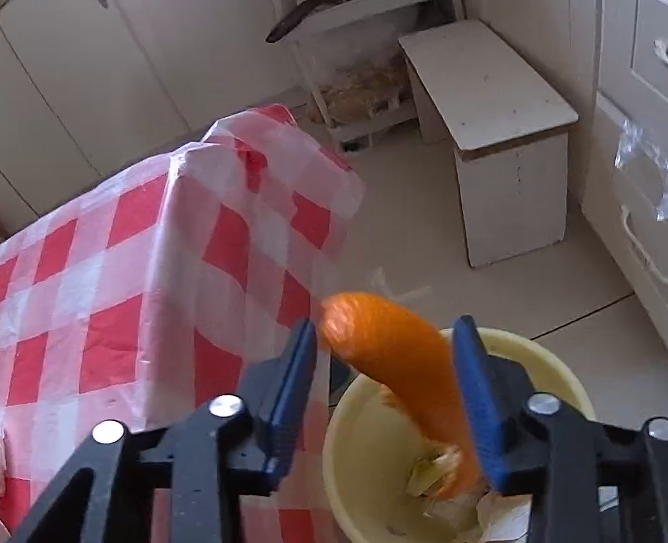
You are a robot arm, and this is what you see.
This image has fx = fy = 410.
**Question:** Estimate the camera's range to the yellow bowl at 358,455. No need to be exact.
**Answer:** ~35 cm.

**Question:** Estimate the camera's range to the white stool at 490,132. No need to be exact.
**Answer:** ~45 cm.

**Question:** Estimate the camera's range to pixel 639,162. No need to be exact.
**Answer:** ~33 cm.

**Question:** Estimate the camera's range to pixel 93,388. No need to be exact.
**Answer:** ~20 cm.

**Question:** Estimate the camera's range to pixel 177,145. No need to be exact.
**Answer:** ~111 cm.

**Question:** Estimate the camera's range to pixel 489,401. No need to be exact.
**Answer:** ~8 cm.

